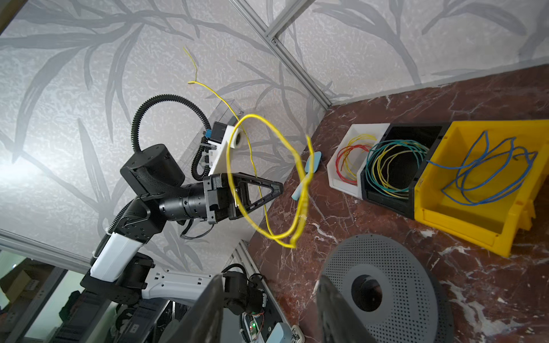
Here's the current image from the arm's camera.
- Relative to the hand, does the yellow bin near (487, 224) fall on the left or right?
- Right.
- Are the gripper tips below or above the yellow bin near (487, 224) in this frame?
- Below.
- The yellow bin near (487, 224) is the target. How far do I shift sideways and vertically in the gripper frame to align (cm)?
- 36.1 cm right, 12.4 cm down.
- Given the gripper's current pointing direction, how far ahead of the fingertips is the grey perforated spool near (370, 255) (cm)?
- 19.6 cm.
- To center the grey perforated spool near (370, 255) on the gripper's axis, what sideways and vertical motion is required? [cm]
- 19.8 cm right, 20.7 cm down.
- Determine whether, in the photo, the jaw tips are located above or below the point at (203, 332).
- Above.
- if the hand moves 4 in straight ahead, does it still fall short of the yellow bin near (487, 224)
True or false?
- True.
